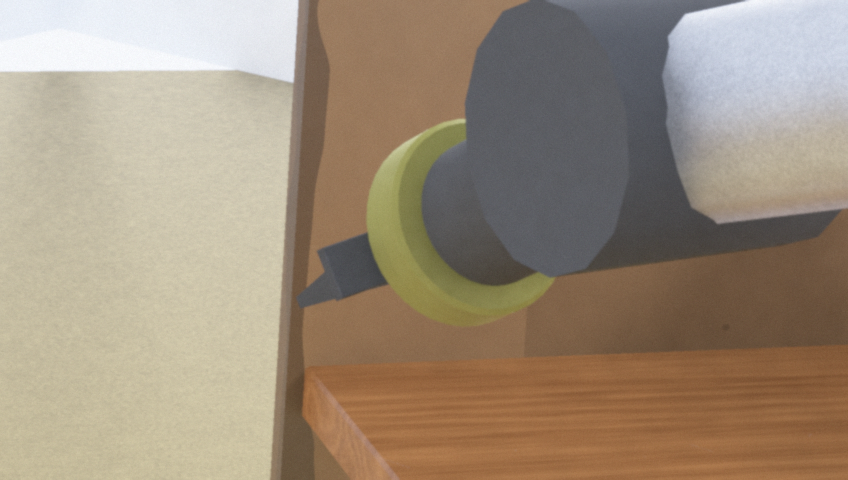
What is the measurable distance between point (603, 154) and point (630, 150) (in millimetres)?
14

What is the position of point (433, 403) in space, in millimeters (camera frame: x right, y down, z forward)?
(5, 85, 1501)

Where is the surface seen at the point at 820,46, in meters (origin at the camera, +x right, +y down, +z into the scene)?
(0.129, -0.063, 0.939)

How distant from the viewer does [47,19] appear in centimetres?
575.3

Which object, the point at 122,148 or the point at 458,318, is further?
the point at 122,148

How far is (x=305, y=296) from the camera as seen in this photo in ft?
4.186

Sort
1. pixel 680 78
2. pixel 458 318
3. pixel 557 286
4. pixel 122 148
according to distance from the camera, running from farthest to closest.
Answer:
pixel 122 148 → pixel 557 286 → pixel 458 318 → pixel 680 78

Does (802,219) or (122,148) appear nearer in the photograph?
(802,219)

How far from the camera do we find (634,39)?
1008mm

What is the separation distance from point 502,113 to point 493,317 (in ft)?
0.475

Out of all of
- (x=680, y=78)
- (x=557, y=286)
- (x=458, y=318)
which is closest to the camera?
(x=680, y=78)

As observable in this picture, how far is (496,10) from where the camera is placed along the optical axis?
1515 millimetres

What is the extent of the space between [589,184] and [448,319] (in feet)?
0.585

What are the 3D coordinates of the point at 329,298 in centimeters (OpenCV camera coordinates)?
(-4.1, 2.5, 125.2)

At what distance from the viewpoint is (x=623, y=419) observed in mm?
1498

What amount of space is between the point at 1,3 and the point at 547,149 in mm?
4693

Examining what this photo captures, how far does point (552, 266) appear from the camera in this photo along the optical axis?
103.7 centimetres

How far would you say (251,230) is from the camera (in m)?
4.548

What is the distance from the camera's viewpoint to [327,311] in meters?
1.536

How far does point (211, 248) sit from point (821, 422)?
2.977m

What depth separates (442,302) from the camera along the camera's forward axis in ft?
3.811

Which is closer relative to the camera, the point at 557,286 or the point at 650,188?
the point at 650,188

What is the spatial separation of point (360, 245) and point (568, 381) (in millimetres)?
395
